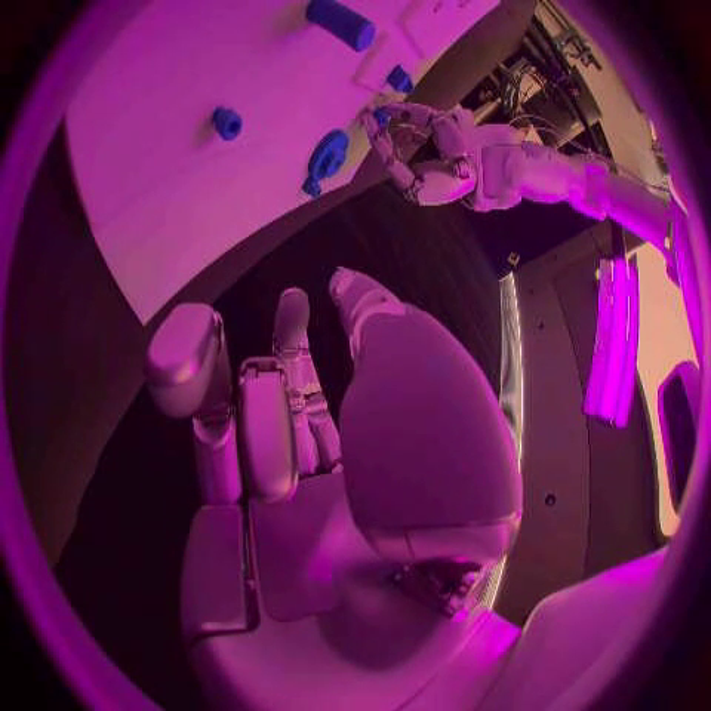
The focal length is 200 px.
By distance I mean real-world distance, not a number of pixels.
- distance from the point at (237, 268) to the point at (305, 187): 138 millimeters
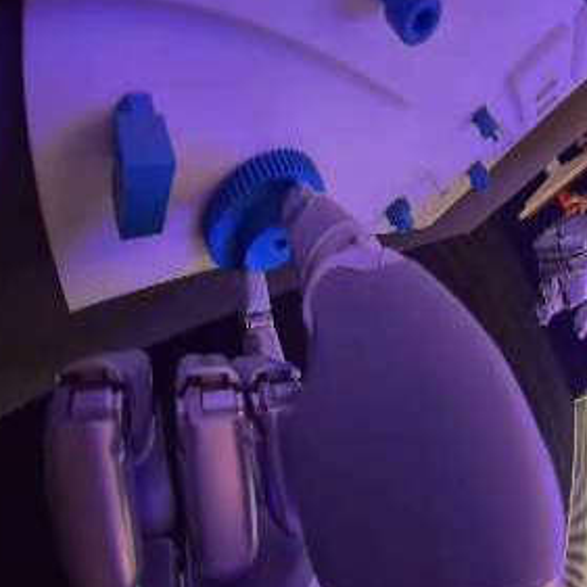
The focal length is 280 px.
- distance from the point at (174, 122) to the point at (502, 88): 202 millimeters
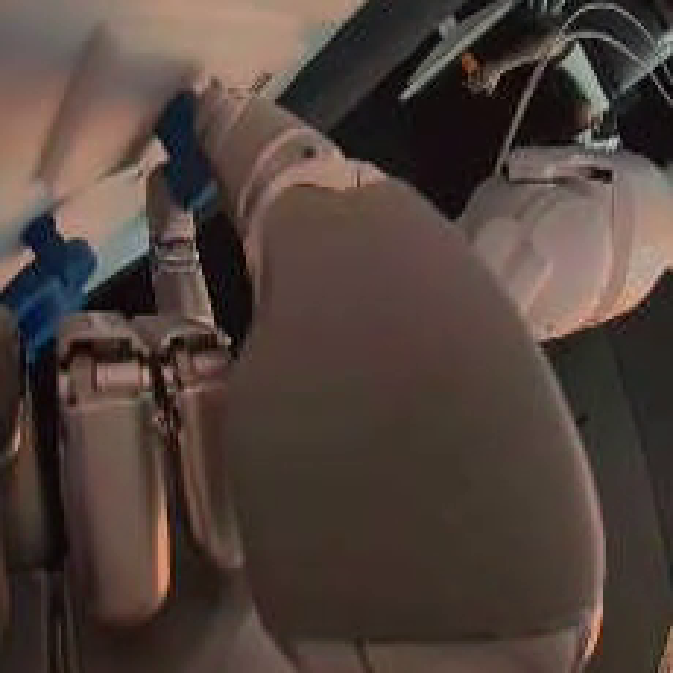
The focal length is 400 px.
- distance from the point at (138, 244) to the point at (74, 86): 217 millimeters
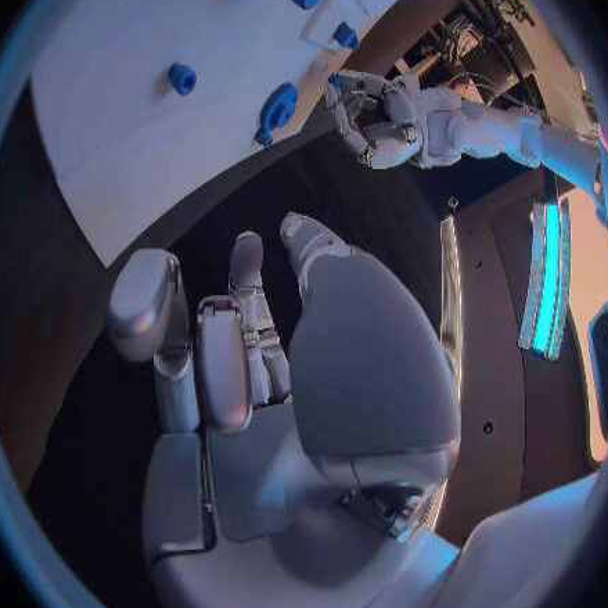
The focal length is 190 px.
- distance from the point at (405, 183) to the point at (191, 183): 2237 millimeters
